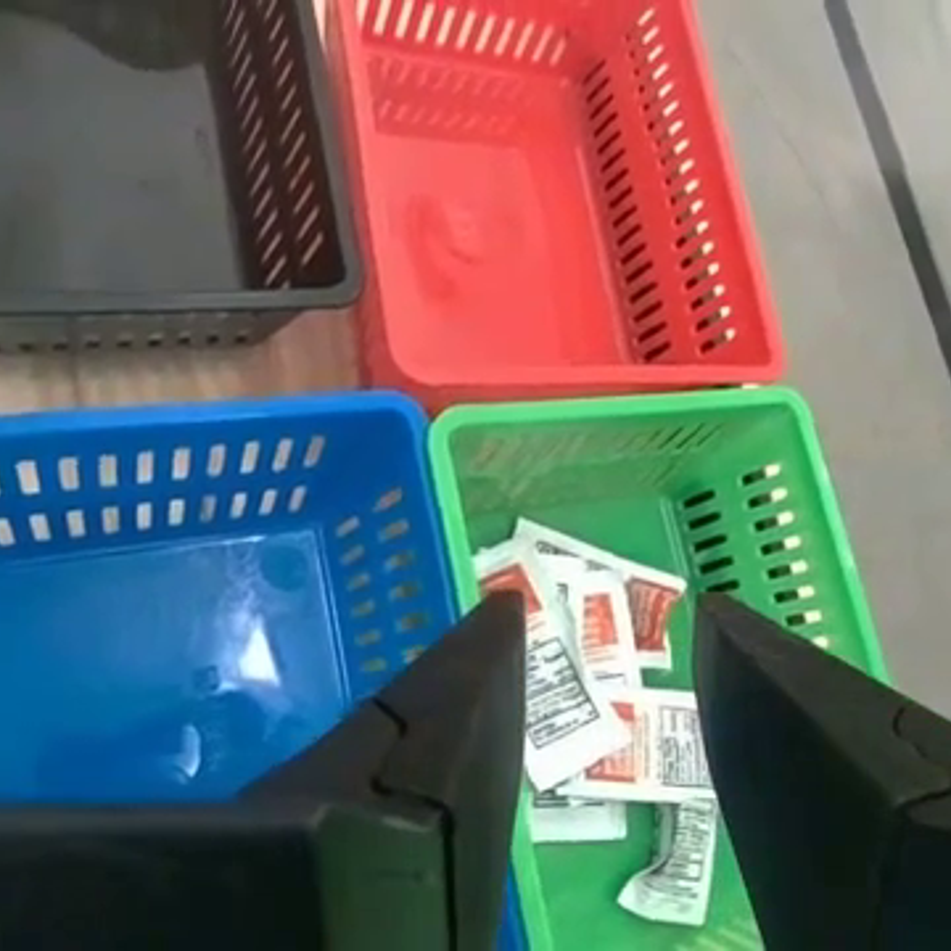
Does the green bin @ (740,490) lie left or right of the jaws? right
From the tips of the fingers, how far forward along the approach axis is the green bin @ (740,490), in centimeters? 14.0
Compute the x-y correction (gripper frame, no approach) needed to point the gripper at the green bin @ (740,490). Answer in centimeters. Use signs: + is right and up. 5.2, -3.6
